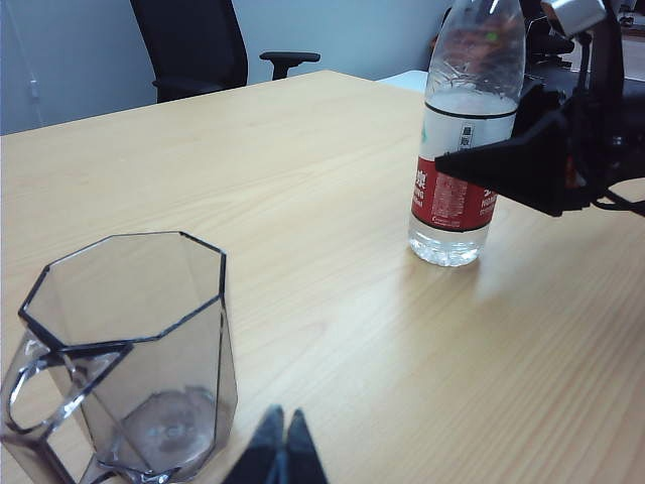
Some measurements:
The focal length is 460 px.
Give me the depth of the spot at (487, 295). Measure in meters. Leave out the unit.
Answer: 0.350
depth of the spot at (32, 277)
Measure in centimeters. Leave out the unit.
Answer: 35.9
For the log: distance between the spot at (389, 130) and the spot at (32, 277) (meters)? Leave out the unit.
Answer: 0.484
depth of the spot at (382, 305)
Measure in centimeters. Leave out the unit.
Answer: 33.9
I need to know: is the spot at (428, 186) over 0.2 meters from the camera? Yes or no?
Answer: yes
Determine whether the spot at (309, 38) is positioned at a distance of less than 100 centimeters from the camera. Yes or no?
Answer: no
